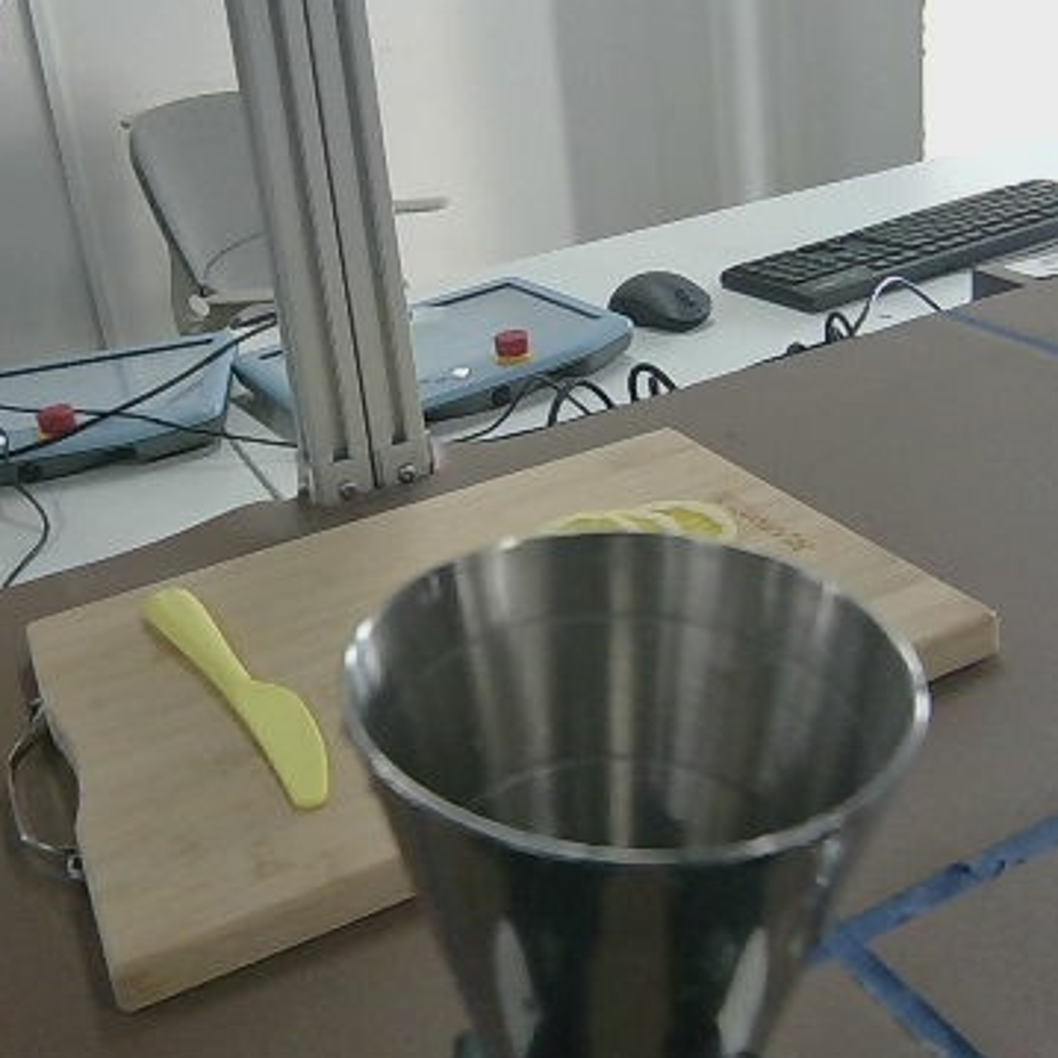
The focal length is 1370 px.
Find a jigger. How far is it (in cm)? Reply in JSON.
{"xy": [599, 915], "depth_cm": 16.3}
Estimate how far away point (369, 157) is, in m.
0.660
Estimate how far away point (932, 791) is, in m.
0.449
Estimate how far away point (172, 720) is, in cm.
50.9
